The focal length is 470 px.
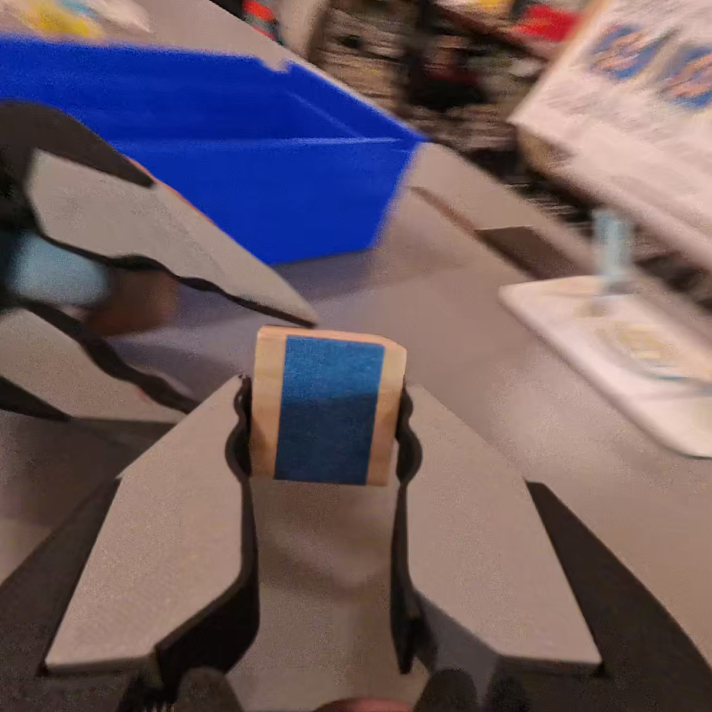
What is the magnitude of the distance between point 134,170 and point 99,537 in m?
0.12

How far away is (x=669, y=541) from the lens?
0.29 m

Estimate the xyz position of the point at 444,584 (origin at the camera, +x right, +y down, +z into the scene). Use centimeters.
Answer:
(1.3, 3.6, 6.8)

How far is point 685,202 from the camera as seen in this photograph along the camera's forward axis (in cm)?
33.0

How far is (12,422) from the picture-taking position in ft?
0.76

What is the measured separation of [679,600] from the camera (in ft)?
0.84

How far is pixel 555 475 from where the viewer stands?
306 millimetres

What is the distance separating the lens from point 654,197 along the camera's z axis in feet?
1.12

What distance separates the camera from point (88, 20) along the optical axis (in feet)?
2.20

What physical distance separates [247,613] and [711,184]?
0.37 m

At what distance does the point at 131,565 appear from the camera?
68 millimetres

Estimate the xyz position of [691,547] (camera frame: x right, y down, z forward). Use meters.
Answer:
(0.203, 0.121, 0.288)

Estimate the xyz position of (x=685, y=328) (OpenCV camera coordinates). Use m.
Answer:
(0.341, -0.019, 0.531)

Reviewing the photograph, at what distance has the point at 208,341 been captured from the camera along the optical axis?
32.1cm
